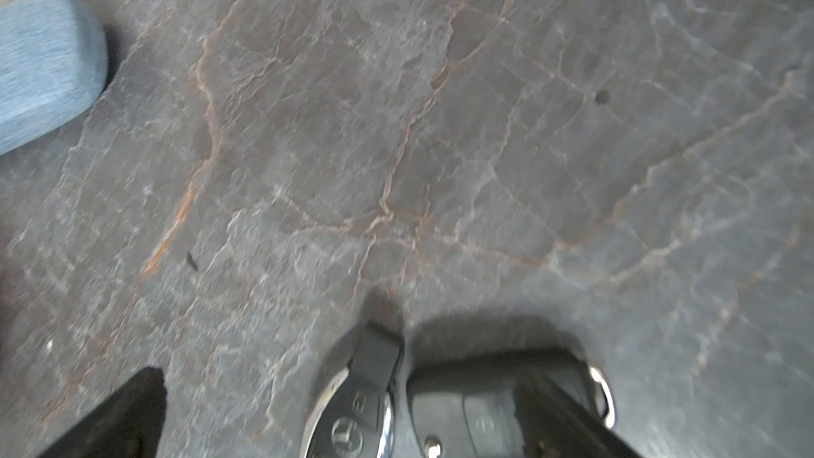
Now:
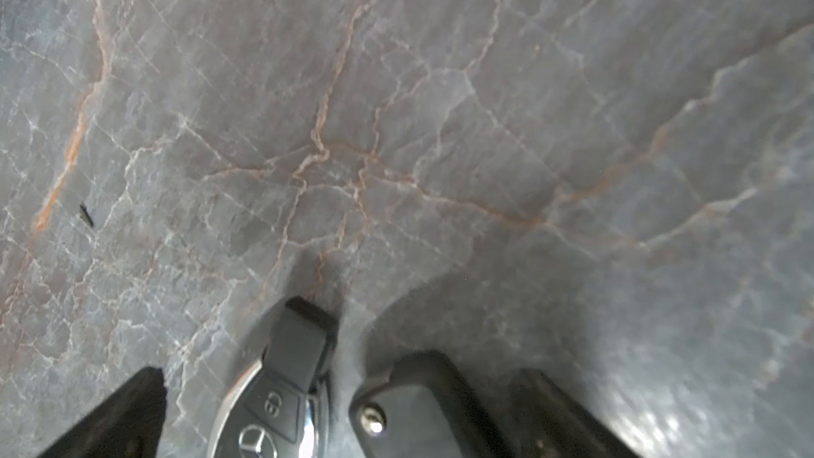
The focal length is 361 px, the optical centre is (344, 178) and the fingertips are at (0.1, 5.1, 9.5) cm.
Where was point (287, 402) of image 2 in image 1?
[370, 400]
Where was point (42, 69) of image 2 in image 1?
[159, 148]
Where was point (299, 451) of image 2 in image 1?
[380, 438]
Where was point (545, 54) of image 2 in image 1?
[542, 153]
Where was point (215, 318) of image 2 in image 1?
[301, 341]
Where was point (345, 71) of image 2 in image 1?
[404, 158]
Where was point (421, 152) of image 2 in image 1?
[460, 215]
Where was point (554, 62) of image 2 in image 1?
[547, 158]
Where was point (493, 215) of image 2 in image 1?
[512, 259]
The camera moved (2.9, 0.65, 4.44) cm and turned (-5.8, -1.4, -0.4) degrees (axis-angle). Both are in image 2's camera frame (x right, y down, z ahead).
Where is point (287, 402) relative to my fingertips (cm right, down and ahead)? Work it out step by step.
In image 1: (370, 400)
Lens distortion: small
With the camera's turn undone = (370, 400) rotated by (5.8, 1.4, 0.4) degrees = (376, 353)
Disparity in x = 376 - 287 = 89 px
Pixels from centre = 376 - 344 = 32 px
Depth = (focal length * move right - pixels from centre * move ahead) / disparity = (361 * 2.9 - 32 * 4.44) / 89 = (1046.9 - 142.08) / 89 = 904.82 / 89 = 10.2 cm
Right of the camera: about -1.6 cm
Down from the camera: about 5.9 cm
Offset = (right, down, depth) - fingertips = (-1.6, 5.9, 10.2) - (0.1, 5.1, 9.5) = (-1.7, 0.8, 0.7) cm
Would the fingertips close on that exact spot? maybe
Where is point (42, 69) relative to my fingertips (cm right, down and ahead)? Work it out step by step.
In image 1: (159, 148)
Lens distortion: small
With the camera's turn undone = (159, 148) rotated by (5.8, 1.4, 0.4) degrees = (168, 110)
Disparity in x = 168 - 42 = 126 px
Pixels from centre = 168 - 344 = -176 px
Depth = (focal length * move right - pixels from centre * move ahead) / disparity = (361 * 2.9 - (-176) * 4.44) / 126 = (1046.9 - (-781.44)) / 126 = 1828.34 / 126 = 14.5 cm
Right of the camera: about -12.1 cm
Down from the camera: about -4.1 cm
Offset = (right, down, depth) - fingertips = (-12.1, -4.1, 14.5) - (0.1, 5.1, 9.5) = (-12.2, -9.2, 5.0) cm
Would the fingertips close on that exact spot? no
